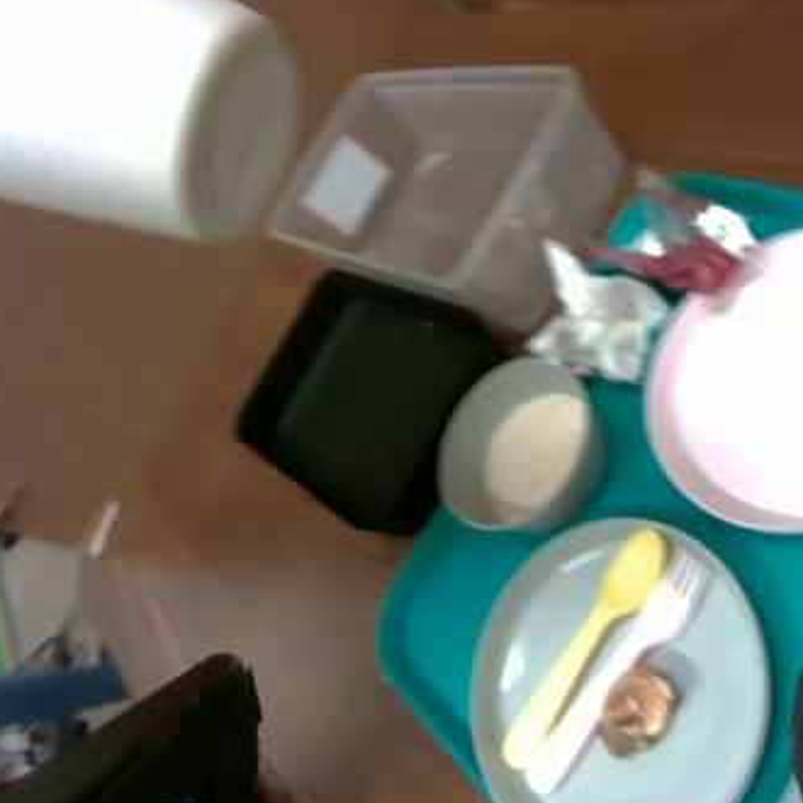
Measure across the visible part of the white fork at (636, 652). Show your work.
Physical span ≈ 15.7 cm
Edge pixels: (541, 791), (698, 562)
Apparent span = sqrt((698 - 541)^2 + (791 - 562)^2) = 278 px
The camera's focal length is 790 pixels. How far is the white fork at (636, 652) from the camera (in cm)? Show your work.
Depth = focal length * physical span / apparent span = 790 * 15.7 / 278 = 44.6 cm
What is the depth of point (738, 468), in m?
0.455
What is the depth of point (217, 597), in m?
0.728
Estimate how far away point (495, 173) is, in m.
0.735
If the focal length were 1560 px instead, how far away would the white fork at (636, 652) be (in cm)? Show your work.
Depth = focal length * physical span / apparent span = 1560 * 15.7 / 278 = 88.1 cm
